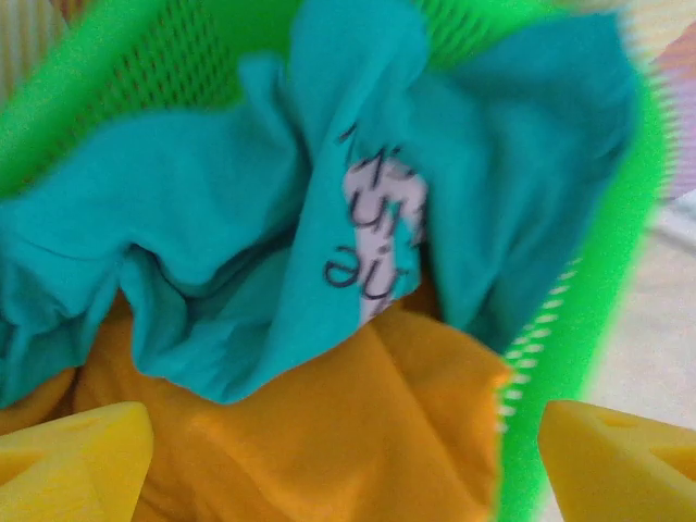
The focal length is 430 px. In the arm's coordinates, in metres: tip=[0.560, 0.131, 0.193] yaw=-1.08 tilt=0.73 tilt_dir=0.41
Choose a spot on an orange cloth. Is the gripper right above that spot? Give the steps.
Orange cloth: at (326, 435)
Going straight down, the gripper lands at: (332, 408)
Gap right in the image ≈ -0.002 m
Gap up in the image ≈ -0.009 m
Image right, in the arm's axes = (cos(yaw), sin(yaw)) = (cos(-1.08), sin(-1.08)) = (0.471, -0.882)
Image up, in the arm's axes = (-sin(yaw), cos(yaw)) = (0.882, 0.471)
Move = gap right · image right + gap up · image up = -0.002 · (0.471, -0.882) + (-0.009) · (0.882, 0.471) = (-0.009, -0.002) m
Target = tip + move = (0.560, 0.131) + (-0.009, -0.002) = (0.551, 0.129) m
Distance to move = √((-0.009)² + (-0.002)²) = 0.009 m
Lined up (within 0.02 m)? 0.009 < 0.02, so yes
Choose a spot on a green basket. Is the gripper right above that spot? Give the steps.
Green basket: at (65, 98)
Going straight down, the gripper lands at: (332, 408)
Gap right in the image ≈ -0.116 m
Gap up in the image ≈ 0.130 m
Image right, in the arm's axes = (cos(yaw), sin(yaw)) = (cos(-1.08), sin(-1.08)) = (0.471, -0.882)
Image up, in the arm's axes = (-sin(yaw), cos(yaw)) = (0.882, 0.471)
Move = gap right · image right + gap up · image up = -0.116 · (0.471, -0.882) + 0.130 · (0.882, 0.471) = (0.060, 0.164) m
Target = tip + move = (0.560, 0.131) + (0.060, 0.164) = (0.620, 0.295) m
Distance to move = √(0.060² + 0.164²) = 0.175 m
Lined up (within 0.02 m)? 0.175 ≥ 0.02, so no
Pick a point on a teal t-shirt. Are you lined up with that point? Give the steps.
Teal t-shirt: at (272, 218)
Going straight down, the gripper lands at: (332, 408)
Gap right in the image ≈ -0.022 m
Gap up in the image ≈ 0.067 m
Image right, in the arm's axes = (cos(yaw), sin(yaw)) = (cos(-1.08), sin(-1.08)) = (0.471, -0.882)
Image up, in the arm's axes = (-sin(yaw), cos(yaw)) = (0.882, 0.471)
Move = gap right · image right + gap up · image up = -0.022 · (0.471, -0.882) + 0.067 · (0.882, 0.471) = (0.049, 0.051) m
Target = tip + move = (0.560, 0.131) + (0.049, 0.051) = (0.609, 0.182) m
Distance to move = √(0.049² + 0.051²) = 0.071 m
Lined up (within 0.02 m)? 0.071 ≥ 0.02, so no
